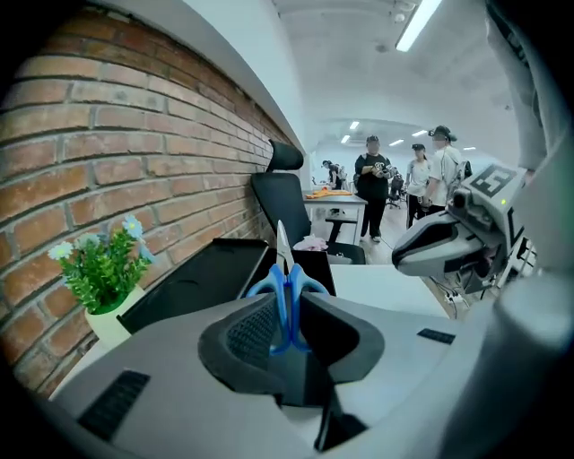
Which is nearest the camera out of the spot at 287,146 and the spot at 311,122? Tell me briefly. Answer: The spot at 287,146 is nearer.
please estimate depth for the spot at 370,255
Tell me briefly. Answer: Estimated at 168.7cm.
How far away does the spot at 247,229 sit from the point where this was shot? Tell me briefly. Answer: Roughly 70.2cm from the viewpoint.
Say which is nearer to the lens: the spot at 173,183 or the spot at 255,203. Tell me briefly. Answer: It's the spot at 173,183.
Estimate the camera's range to the spot at 219,143. Tell me briefly. Answer: About 45.5cm.
